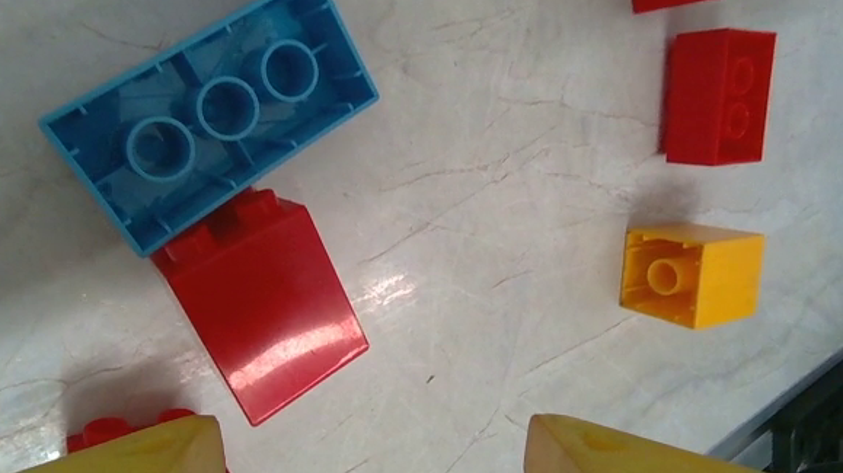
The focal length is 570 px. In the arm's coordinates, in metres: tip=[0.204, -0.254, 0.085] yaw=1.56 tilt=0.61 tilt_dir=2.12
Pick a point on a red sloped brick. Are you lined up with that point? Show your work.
Red sloped brick: at (262, 307)
Where the gripper would land if lowered straight down: (286, 373)
Error right in the image ≈ -0.004 m
Error up in the image ≈ 0.015 m
Image right, in the arm's axes = (cos(yaw), sin(yaw)) = (cos(1.56), sin(1.56)) = (0.011, 1.000)
Image up, in the arm's axes = (-sin(yaw), cos(yaw)) = (-1.000, 0.011)
Move = error right × image right + error up × image up = -0.004 × (0.011, 1.000) + 0.015 × (-1.000, 0.011) = (-0.015, -0.004) m
Goal = tip + move = (0.204, -0.254) + (-0.015, -0.004) = (0.189, -0.258) m
Length of the move = √((-0.015)² + (-0.004)²) = 0.016 m
Lined up (within 0.02 m)? 0.016 < 0.02, so yes
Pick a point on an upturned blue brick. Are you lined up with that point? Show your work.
Upturned blue brick: at (210, 127)
Where the gripper would land if lowered straight down: (286, 373)
Error right in the image ≈ -0.011 m
Error up in the image ≈ 0.053 m
Image right, in the arm's axes = (cos(yaw), sin(yaw)) = (cos(1.56), sin(1.56)) = (0.011, 1.000)
Image up, in the arm's axes = (-sin(yaw), cos(yaw)) = (-1.000, 0.011)
Move = error right × image right + error up × image up = -0.011 × (0.011, 1.000) + 0.053 × (-1.000, 0.011) = (-0.053, -0.010) m
Goal = tip + move = (0.204, -0.254) + (-0.053, -0.010) = (0.151, -0.264) m
Length of the move = √((-0.053)² + (-0.010)²) = 0.054 m
Lined up (within 0.02 m)? 0.054 ≥ 0.02, so no
